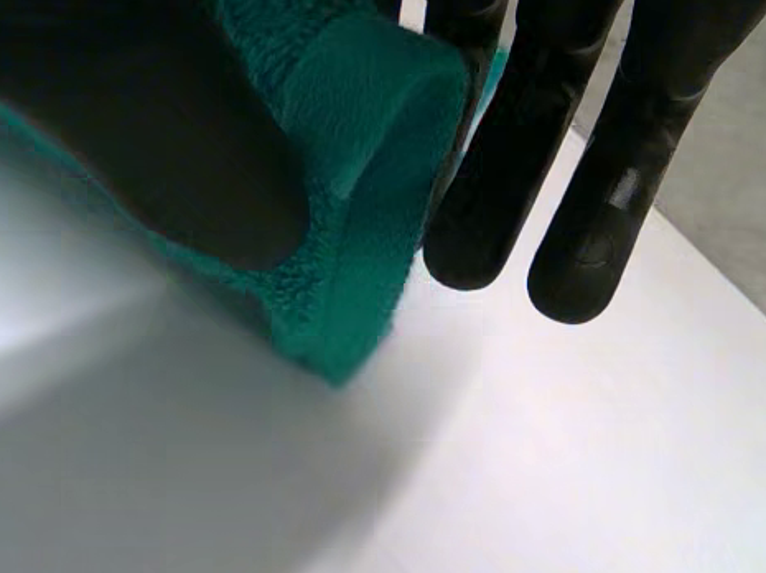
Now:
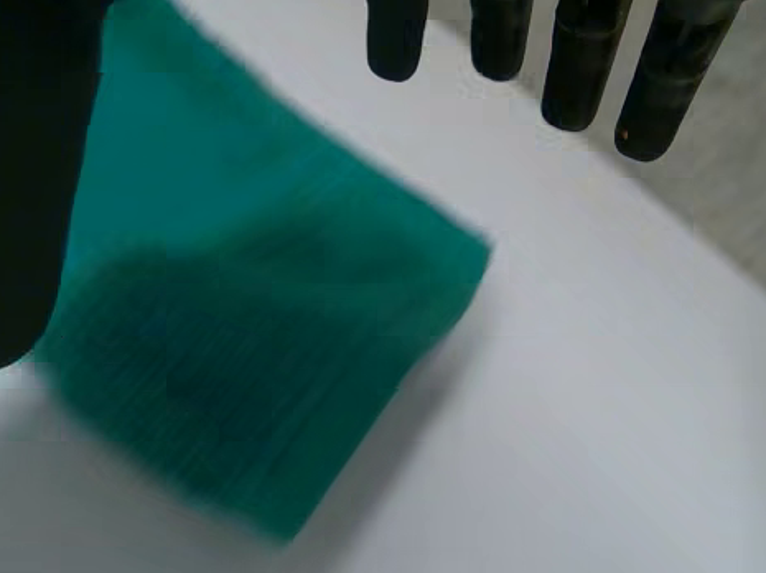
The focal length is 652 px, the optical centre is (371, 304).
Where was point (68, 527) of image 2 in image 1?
[265, 515]
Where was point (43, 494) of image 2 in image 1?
[245, 484]
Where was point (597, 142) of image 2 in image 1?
[672, 212]
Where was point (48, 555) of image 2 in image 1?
[252, 537]
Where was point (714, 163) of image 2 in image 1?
out of view
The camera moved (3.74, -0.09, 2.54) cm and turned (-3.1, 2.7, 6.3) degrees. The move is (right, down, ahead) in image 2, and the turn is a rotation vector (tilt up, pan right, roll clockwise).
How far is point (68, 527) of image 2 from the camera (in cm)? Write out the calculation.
Same point in image 1: (265, 515)
Lens distortion: small
Corrected for the turn = (265, 515) rotated by (3.1, -2.7, -6.3) degrees = (257, 490)
Disparity in x = 257 - 68 = 189 px
Pixels from centre = 257 - 371 = -114 px
Depth = (focal length · move right - pixels from centre · move ahead) / disparity = (652 · 3.74 - (-114) · 2.54) / 189 = (2438.48 - (-289.56)) / 189 = 2728.04 / 189 = 14.4 cm
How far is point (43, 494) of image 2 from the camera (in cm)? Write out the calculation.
Same point in image 1: (245, 484)
Lens distortion: small
Corrected for the turn = (245, 484) rotated by (3.1, -2.7, -6.3) degrees = (233, 462)
Disparity in x = 233 - 43 = 190 px
Pixels from centre = 233 - 371 = -138 px
Depth = (focal length · move right - pixels from centre · move ahead) / disparity = (652 · 3.74 - (-138) · 2.54) / 190 = (2438.48 - (-350.52)) / 190 = 2789 / 190 = 14.7 cm
